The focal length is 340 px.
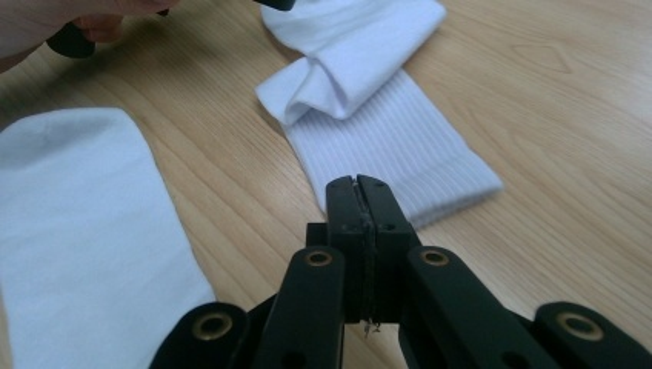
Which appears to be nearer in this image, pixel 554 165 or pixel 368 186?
pixel 368 186

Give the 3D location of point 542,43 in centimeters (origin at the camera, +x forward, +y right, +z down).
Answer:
(17.6, 11.5, -7.5)

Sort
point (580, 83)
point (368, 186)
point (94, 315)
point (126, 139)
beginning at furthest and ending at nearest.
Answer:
point (126, 139)
point (580, 83)
point (94, 315)
point (368, 186)

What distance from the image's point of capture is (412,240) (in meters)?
0.076

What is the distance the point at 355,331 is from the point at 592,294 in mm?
86

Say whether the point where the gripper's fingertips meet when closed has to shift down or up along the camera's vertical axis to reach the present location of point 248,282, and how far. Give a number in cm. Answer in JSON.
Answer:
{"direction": "down", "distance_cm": 3.4}

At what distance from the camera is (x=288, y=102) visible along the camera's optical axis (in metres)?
0.160

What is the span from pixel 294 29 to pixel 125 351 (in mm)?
182

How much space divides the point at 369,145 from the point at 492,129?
58mm

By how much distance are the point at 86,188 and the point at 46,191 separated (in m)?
0.024

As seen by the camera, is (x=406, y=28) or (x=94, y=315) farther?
(x=406, y=28)

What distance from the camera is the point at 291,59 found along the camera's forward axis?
0.647 ft

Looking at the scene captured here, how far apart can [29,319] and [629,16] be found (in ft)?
1.069

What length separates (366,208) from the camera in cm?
8.9

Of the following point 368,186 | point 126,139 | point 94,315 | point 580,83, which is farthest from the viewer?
point 126,139

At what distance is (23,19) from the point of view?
0.169 meters

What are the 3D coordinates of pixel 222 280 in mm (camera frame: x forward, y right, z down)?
(140, -43, 41)

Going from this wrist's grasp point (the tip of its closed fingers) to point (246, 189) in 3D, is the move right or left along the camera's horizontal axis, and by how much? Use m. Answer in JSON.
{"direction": "left", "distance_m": 0.046}

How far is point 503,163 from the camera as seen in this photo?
5.79 inches

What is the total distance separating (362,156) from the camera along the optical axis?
6.06 inches

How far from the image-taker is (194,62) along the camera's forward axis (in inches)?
8.23

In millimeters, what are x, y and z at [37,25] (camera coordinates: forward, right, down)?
(175, -151, -84)

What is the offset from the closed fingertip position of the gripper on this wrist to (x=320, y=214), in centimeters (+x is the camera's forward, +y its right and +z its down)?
(3.6, -1.1, 0.7)

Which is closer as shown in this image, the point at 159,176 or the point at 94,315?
the point at 94,315

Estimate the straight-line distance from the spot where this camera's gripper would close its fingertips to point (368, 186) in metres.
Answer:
0.018

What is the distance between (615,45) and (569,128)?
2.42 inches

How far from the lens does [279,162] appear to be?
164 mm
